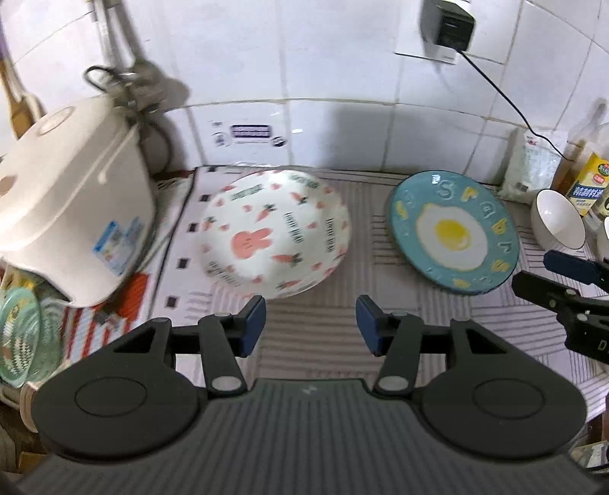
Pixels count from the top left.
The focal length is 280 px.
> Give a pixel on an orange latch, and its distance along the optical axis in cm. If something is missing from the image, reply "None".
None
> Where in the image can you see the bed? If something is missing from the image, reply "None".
None
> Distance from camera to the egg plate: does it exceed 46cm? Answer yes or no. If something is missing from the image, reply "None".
no
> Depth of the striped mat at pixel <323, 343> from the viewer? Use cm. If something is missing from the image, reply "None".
The striped mat at pixel <323, 343> sits about 30.0cm away.
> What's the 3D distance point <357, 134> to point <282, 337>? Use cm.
Roughly 30.0cm.
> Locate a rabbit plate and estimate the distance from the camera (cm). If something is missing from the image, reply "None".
<276, 231>, 38.1cm
